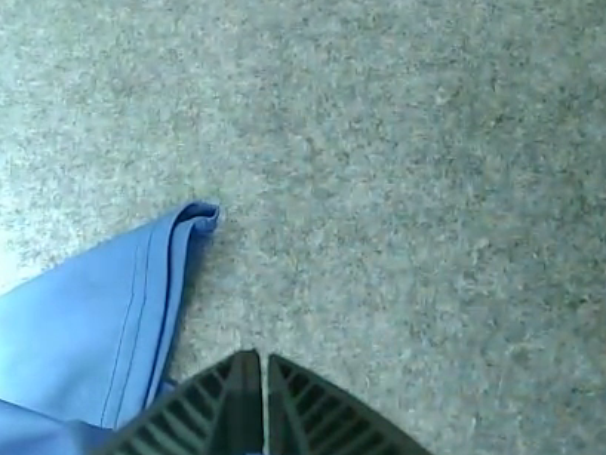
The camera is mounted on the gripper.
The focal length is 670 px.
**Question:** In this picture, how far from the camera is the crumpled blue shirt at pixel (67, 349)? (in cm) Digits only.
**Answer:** 30.5

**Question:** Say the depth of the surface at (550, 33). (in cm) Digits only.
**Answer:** 30.6

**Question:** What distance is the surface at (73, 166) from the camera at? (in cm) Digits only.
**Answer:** 32.8

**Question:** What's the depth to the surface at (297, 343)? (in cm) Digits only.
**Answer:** 30.0

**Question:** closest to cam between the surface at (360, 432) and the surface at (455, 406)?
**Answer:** surface at (360, 432)

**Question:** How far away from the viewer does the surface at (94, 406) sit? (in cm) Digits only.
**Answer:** 29.8

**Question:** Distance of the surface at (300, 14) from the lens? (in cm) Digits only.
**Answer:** 32.3

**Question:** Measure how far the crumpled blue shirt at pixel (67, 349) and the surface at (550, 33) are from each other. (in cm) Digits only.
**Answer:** 26.1

